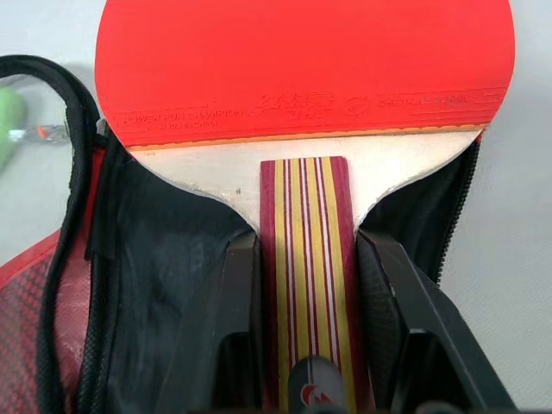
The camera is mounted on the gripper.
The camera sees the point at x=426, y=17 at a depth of 11.0 centimeters.
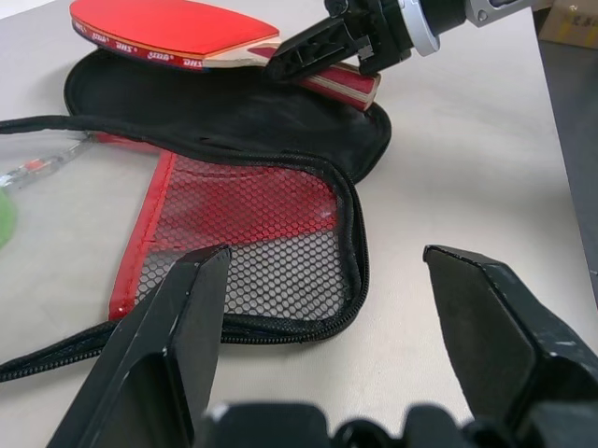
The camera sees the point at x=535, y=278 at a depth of 19.7 centimeters.
